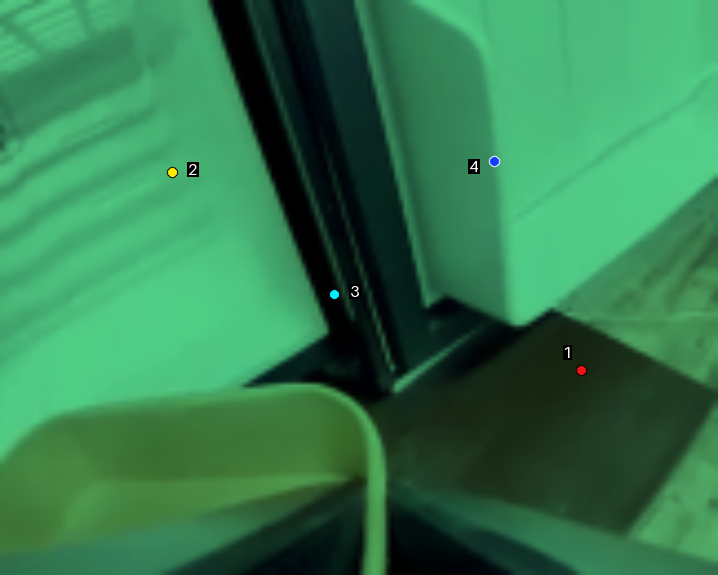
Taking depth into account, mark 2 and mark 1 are 37 centimeters apart.
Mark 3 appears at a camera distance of 24 centimeters.
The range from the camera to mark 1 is 23 centimeters.
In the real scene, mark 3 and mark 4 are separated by 13 centimeters, point to point.
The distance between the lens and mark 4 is 13 centimeters.
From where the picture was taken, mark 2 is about 36 centimeters away.
